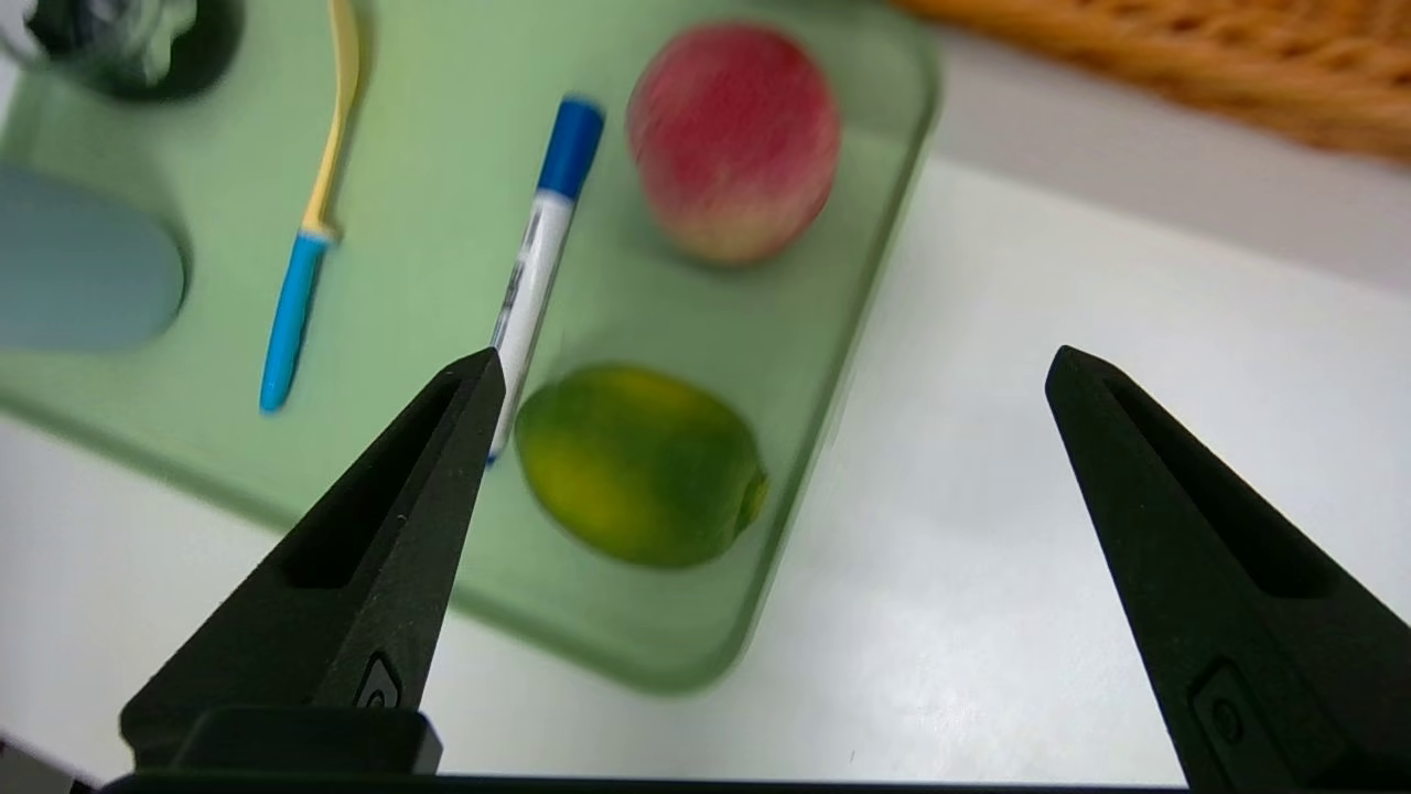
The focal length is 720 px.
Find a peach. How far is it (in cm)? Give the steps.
Location: (731, 140)
Edge pixels: (638, 173), (837, 108)
Span in the image = sqrt((837 - 638)**2 + (173 - 108)**2) = 209 px
Physical span ~ 6.5 cm
Distance from the camera = focal length * physical span / span in the image = 720 * 6.5 / 209 = 22.4 cm
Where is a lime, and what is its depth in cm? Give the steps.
Location: (638, 464)
Edge pixels: (521, 409), (755, 519)
Span in the image = sqrt((755 - 521)**2 + (519 - 409)**2) = 259 px
Physical span ~ 8.5 cm
Distance from the camera = focal length * physical span / span in the image = 720 * 8.5 / 259 = 23.6 cm
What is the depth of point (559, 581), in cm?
28.0
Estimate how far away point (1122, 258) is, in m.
0.26
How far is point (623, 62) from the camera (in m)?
0.29
